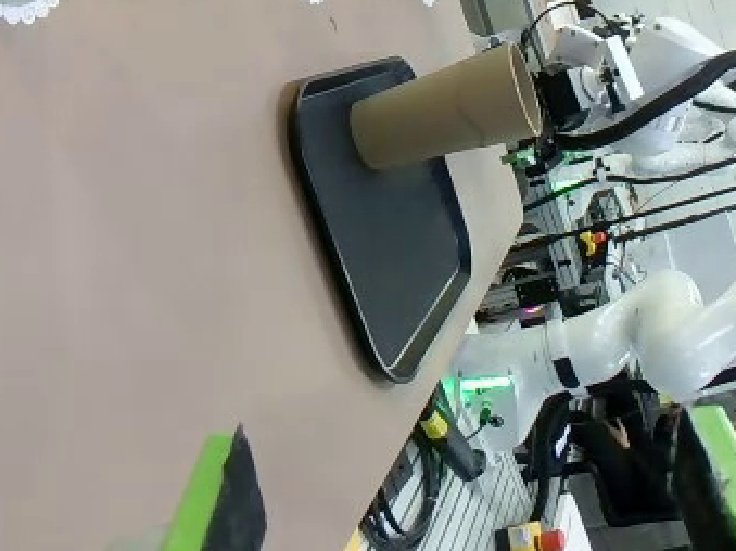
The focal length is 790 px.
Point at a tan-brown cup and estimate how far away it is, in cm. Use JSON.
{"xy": [478, 103], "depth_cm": 64.8}
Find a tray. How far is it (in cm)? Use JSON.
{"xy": [391, 226], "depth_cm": 77.5}
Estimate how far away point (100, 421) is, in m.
0.32
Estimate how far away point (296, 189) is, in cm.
59.0
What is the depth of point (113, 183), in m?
0.38
